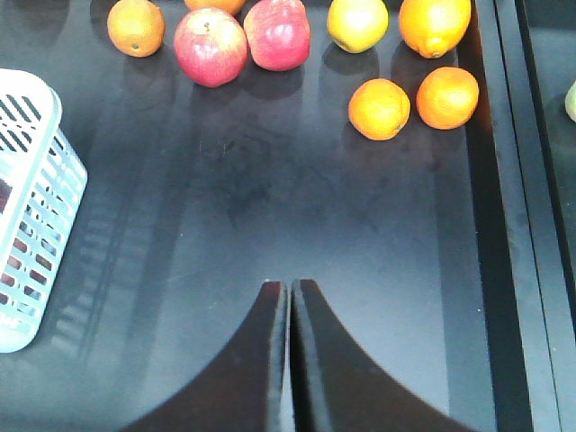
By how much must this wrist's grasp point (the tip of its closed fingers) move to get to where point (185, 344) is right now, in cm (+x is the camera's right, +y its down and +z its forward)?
(-11.1, 12.0, 35.2)

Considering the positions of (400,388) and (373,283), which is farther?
(373,283)

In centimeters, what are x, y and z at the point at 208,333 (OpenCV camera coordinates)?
(-8.8, 14.0, 47.7)

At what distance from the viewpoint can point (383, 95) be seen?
1.732 ft

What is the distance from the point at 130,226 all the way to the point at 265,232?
16.1 centimetres

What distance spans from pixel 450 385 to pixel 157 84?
51.8 centimetres

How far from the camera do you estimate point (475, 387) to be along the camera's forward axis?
45.7 cm

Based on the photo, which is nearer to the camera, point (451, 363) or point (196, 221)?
point (451, 363)

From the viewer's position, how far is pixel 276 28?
555 mm

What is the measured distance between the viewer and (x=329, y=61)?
24.97 inches

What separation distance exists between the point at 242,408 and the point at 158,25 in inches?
24.63

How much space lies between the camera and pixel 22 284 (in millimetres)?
428

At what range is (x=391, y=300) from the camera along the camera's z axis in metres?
0.494

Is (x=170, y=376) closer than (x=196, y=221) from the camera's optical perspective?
Yes

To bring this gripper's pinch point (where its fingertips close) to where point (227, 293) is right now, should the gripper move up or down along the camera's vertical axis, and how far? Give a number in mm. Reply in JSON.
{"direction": "down", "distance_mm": 72}

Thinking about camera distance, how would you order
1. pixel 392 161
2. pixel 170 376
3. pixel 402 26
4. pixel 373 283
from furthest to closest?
pixel 402 26 > pixel 392 161 > pixel 373 283 > pixel 170 376

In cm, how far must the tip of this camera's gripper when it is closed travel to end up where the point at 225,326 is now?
38.2

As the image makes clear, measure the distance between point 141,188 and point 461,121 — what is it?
400 millimetres

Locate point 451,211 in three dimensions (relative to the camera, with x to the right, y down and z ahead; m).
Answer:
(0.192, 0.012, 0.538)

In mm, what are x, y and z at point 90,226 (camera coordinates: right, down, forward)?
(-236, 28, 526)

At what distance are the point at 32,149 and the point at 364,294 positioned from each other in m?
0.362

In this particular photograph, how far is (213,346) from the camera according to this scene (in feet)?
1.549

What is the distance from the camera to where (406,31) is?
0.610 m

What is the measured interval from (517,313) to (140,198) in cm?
42.8

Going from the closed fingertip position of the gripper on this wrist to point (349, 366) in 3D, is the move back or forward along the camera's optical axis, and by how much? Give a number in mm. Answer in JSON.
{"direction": "back", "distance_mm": 44}

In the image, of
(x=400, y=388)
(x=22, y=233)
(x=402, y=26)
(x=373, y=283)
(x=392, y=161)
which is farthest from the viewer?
(x=402, y=26)

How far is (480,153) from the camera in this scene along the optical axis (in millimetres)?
540
